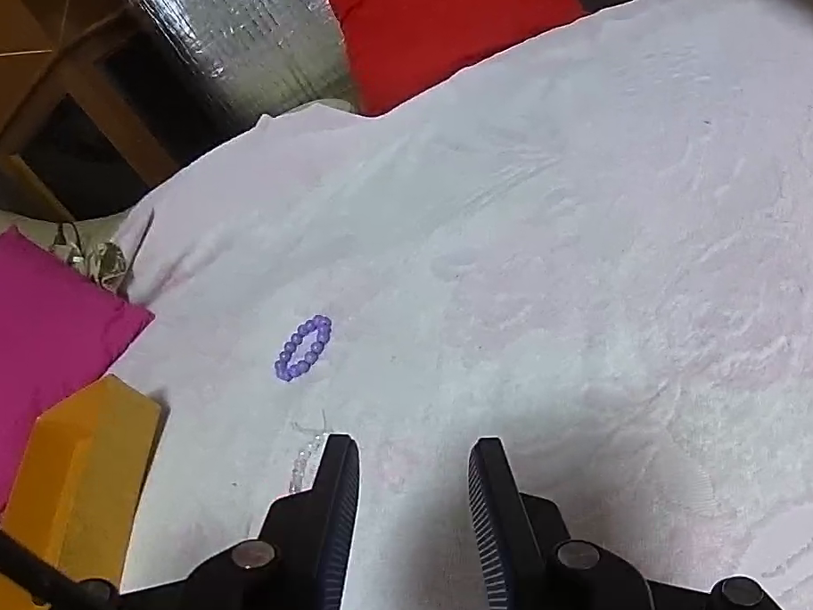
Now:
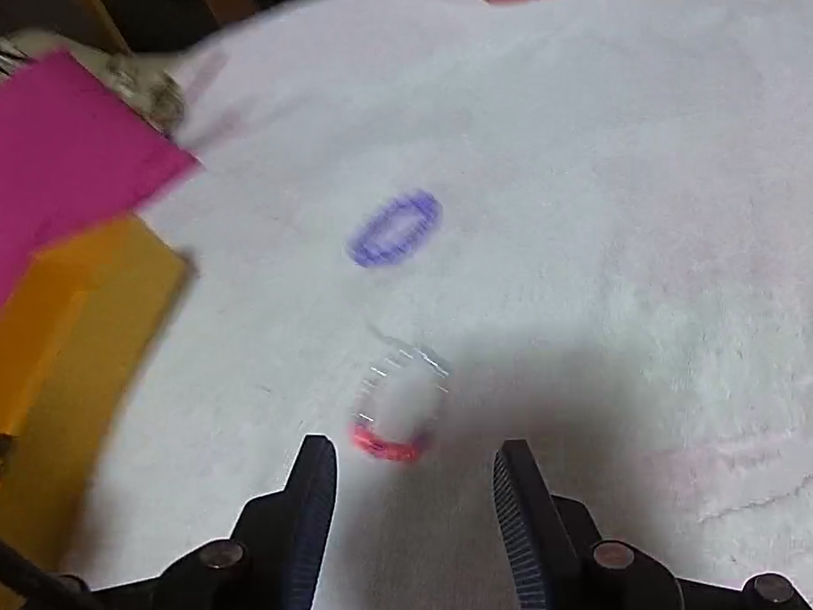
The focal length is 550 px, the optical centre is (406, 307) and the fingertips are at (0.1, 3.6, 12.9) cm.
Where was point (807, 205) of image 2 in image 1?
[595, 243]
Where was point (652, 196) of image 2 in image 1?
[476, 275]
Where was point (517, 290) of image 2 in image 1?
[385, 374]
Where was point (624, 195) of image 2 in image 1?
[457, 281]
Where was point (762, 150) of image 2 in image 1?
[562, 205]
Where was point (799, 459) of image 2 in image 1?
[578, 447]
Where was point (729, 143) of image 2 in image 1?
[536, 212]
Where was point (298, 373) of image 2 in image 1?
[252, 467]
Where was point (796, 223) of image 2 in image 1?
[582, 265]
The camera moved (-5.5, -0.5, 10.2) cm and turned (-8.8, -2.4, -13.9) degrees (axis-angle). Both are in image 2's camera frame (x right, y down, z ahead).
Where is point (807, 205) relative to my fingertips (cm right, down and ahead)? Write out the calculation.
In image 1: (595, 243)
Lens distortion: too large to triangulate
Depth: about 21.4 cm
Right of the camera: about 19.7 cm
Down from the camera: about -5.0 cm
From the fingertips = (right, down, depth) - fingertips = (19.7, -5.0, 21.4) - (0.1, 3.6, 12.9) = (19.6, -8.6, 8.5) cm
Between the fingers? no
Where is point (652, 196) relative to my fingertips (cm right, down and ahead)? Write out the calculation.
In image 1: (476, 275)
Lens distortion: too large to triangulate
Depth: about 26.0 cm
Right of the camera: about 12.7 cm
Down from the camera: about -5.7 cm
From the fingertips = (right, down, depth) - fingertips = (12.7, -5.7, 26.0) - (0.1, 3.6, 12.9) = (12.6, -9.3, 13.1) cm
Between the fingers? no
